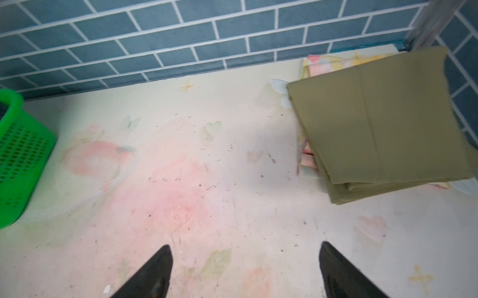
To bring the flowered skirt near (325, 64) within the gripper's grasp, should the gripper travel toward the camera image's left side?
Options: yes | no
no
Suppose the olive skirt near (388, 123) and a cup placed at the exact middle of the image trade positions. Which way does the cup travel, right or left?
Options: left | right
right
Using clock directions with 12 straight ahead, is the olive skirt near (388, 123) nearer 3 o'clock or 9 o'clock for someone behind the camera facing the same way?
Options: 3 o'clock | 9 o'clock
3 o'clock
